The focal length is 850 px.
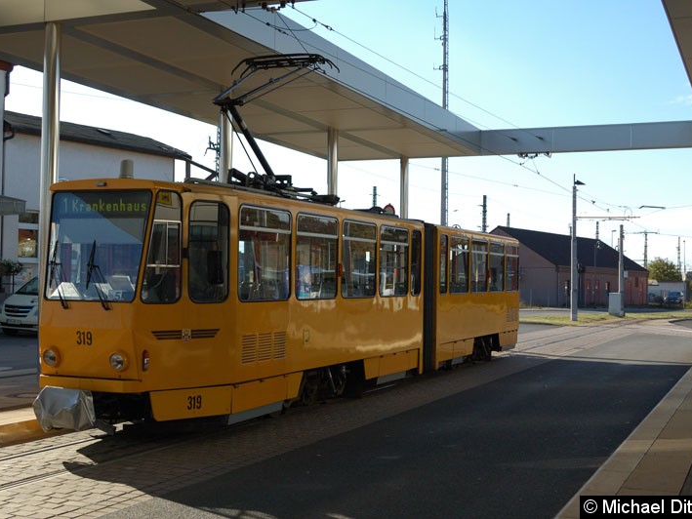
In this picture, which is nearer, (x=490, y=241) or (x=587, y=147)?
(x=490, y=241)

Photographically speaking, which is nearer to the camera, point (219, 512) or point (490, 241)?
point (219, 512)

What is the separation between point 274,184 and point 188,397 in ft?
11.3

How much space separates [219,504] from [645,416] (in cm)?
709

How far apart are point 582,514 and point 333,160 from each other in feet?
50.4

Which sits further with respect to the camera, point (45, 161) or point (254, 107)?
point (254, 107)

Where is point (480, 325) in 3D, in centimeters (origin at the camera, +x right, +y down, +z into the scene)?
(292, 143, 1848)

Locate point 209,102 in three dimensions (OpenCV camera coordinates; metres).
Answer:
(-2.98, -3.41, 18.56)

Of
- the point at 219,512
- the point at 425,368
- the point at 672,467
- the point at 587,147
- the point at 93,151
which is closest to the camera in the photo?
the point at 219,512

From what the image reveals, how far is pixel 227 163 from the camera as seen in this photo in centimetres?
1628

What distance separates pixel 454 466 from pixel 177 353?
311 cm

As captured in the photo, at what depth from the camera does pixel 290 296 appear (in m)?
10.8

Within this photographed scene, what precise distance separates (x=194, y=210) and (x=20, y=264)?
69.1ft

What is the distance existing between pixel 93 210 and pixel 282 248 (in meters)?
2.47

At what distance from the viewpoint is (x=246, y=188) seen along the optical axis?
33.9ft

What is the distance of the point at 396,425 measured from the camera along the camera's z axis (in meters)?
10.8

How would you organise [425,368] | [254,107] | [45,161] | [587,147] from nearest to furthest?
[45,161]
[425,368]
[254,107]
[587,147]

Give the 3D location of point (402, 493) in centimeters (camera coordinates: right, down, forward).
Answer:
(49, 201, 734)

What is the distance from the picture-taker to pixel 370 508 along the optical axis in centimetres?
683

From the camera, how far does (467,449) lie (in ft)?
30.5

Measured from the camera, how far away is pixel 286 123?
67.7ft

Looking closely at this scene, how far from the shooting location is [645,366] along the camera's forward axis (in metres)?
19.0

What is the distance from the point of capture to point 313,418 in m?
11.4
